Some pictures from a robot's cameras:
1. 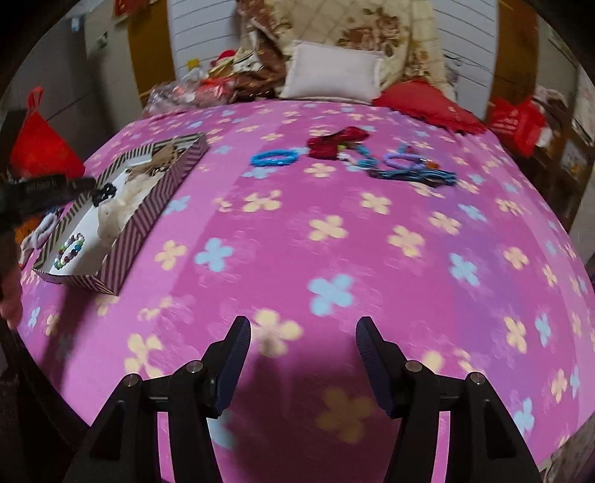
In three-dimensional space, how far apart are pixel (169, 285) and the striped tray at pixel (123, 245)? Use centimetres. 8.6cm
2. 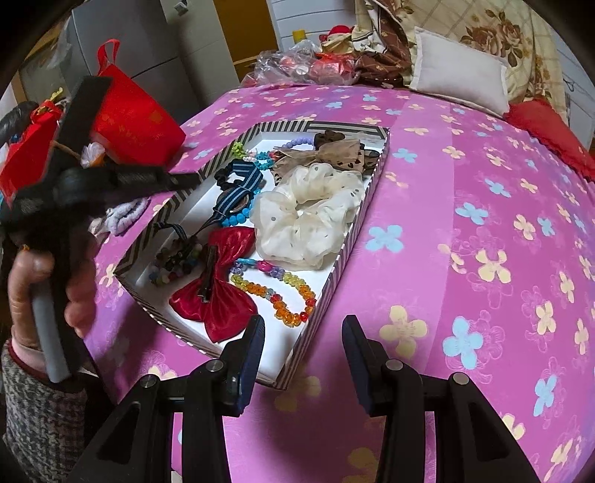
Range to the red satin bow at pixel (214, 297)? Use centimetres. 18.3cm
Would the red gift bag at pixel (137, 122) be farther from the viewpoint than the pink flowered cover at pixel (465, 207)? Yes
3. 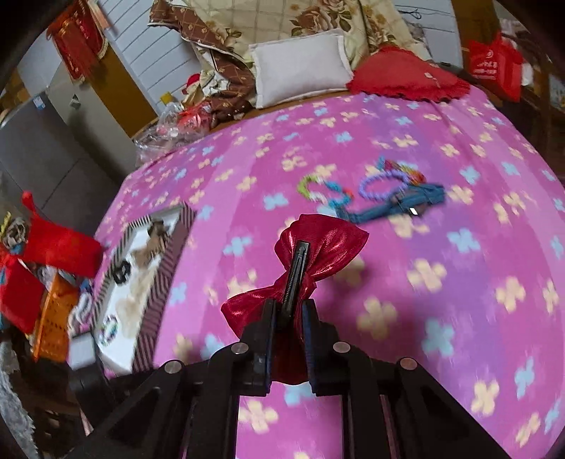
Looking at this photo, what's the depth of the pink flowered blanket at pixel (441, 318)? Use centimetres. 16.8cm
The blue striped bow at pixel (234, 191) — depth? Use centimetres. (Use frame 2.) 25.4cm
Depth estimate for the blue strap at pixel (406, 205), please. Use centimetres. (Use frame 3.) 24.0cm
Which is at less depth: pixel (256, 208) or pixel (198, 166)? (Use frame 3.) Pixel (256, 208)
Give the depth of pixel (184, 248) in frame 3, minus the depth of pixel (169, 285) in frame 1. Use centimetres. 17.2cm
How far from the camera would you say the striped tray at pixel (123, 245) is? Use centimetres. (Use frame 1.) 20.0cm
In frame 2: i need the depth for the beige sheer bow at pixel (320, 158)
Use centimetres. 24.8cm
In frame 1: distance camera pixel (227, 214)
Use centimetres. 24.8cm
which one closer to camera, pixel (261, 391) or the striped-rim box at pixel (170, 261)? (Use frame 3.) Pixel (261, 391)
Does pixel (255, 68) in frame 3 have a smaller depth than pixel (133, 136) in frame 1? No
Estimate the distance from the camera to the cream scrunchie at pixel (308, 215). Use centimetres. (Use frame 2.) 19.5cm
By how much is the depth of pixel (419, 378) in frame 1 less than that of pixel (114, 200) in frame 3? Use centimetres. 61.0cm
